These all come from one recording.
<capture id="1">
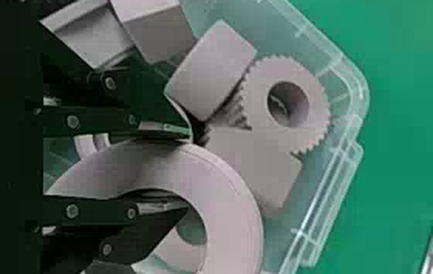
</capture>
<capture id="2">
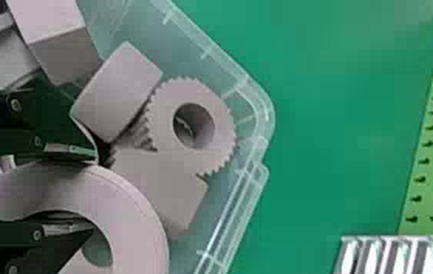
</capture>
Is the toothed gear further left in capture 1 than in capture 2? no
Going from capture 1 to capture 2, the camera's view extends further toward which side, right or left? right
